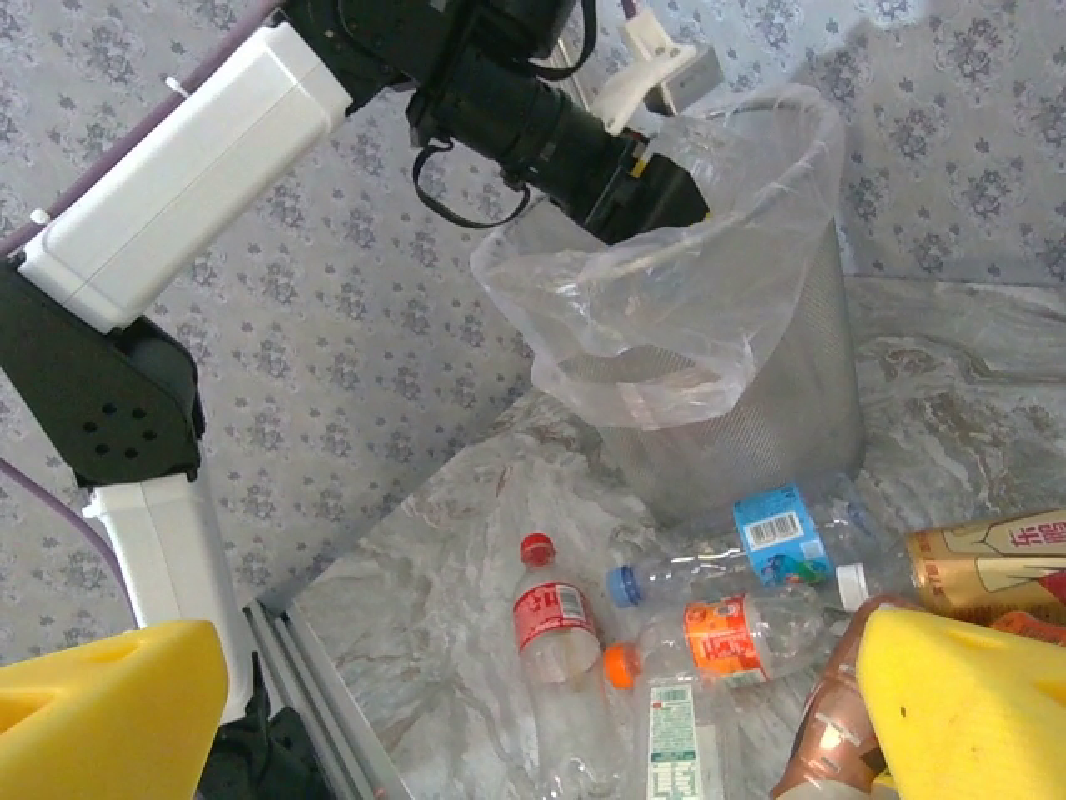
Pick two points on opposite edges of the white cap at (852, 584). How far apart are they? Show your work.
Physical size ~ 2.7 cm
Edges: (848, 566), (857, 608)
Apparent size = sqrt((857 - 848)**2 + (608 - 566)**2) = 43 px
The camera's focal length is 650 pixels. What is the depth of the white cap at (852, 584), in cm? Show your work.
Depth = focal length * physical size / apparent size = 650 * 2.7 / 43 = 40.8 cm
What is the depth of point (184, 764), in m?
0.084
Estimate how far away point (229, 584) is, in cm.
43.4
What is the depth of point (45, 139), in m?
0.570
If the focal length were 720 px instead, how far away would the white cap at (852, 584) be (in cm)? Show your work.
Depth = focal length * physical size / apparent size = 720 * 2.7 / 43 = 45.2 cm
